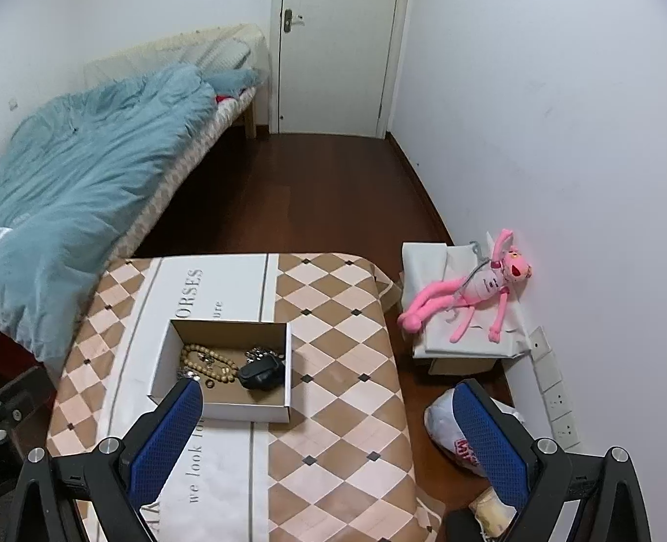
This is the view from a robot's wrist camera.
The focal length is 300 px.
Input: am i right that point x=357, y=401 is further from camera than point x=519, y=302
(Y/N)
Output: N
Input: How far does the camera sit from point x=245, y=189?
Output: approx. 159.7 cm
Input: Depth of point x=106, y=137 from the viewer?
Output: approx. 81.8 cm
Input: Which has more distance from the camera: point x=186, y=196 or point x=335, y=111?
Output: point x=335, y=111
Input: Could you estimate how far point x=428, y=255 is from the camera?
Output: approx. 99.2 cm
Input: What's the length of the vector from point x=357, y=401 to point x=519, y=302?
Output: approx. 67.4 cm
